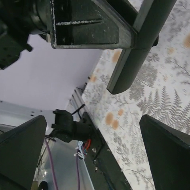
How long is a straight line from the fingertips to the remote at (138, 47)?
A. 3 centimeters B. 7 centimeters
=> B. 7 centimeters
